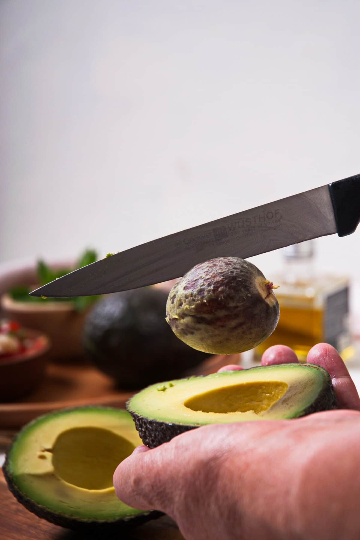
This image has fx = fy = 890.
Do you know how wide the whole dark avocado @ x=136, y=340 is? No need to be exact. Reply in plain English. Answer: I'd put it at 7 cm.
what is distance of the avocado pit @ x=222, y=307 to the camera
No need to be exact. Reply in plain English. Answer: 36 cm.
Okay, and how long is the halved avocado @ x=230, y=399? No need to be exact. Reply in plain English. Answer: My estimate is 9 cm.
What's the distance to the whole dark avocado @ x=136, y=340 from the camera position? No need to be exact. Reply in plain English. Answer: Roughly 62 cm.
